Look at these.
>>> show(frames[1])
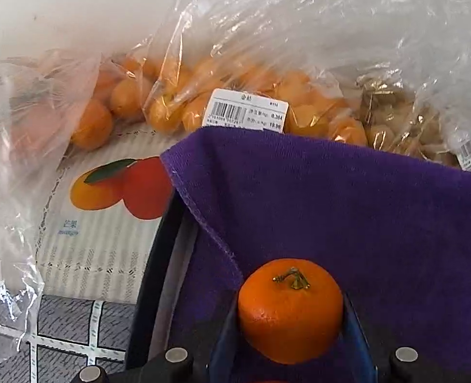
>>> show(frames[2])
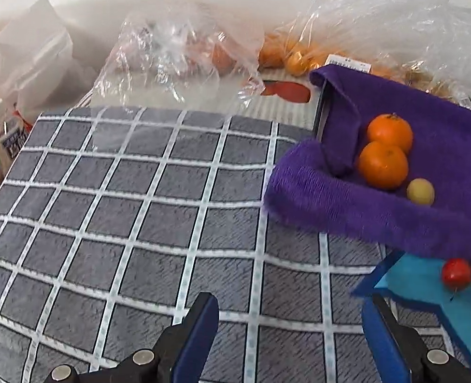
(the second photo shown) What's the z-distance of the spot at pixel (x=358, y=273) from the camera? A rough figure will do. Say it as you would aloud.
Seven inches
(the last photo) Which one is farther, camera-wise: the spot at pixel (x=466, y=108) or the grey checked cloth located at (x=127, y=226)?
The spot at pixel (x=466, y=108)
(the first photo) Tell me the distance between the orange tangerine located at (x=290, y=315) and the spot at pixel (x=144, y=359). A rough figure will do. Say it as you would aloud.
Three inches
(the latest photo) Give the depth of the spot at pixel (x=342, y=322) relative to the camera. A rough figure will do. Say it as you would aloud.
Six inches
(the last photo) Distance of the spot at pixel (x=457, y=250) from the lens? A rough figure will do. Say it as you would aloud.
Six inches
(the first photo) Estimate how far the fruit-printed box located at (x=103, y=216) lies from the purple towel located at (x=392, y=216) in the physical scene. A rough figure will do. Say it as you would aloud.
Seven inches
